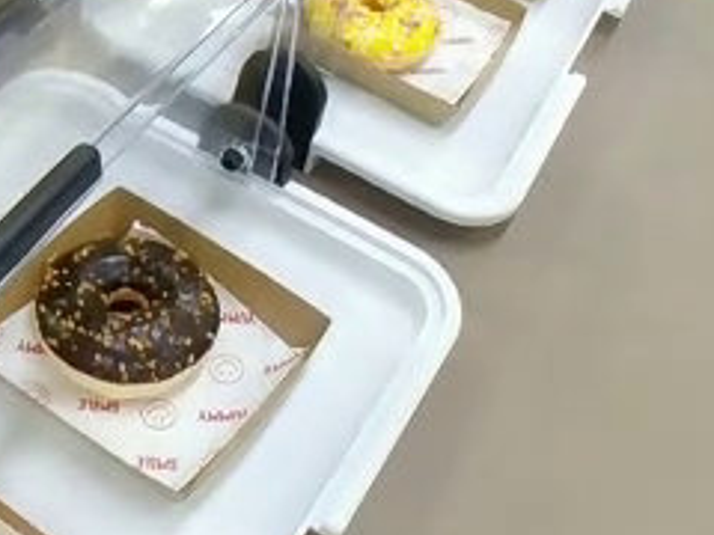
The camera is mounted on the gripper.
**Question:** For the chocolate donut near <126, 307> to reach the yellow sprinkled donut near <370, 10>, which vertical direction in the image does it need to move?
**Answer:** Up

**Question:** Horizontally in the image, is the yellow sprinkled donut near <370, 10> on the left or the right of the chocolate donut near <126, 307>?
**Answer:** Right

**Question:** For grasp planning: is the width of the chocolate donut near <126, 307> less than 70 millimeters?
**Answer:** Nope

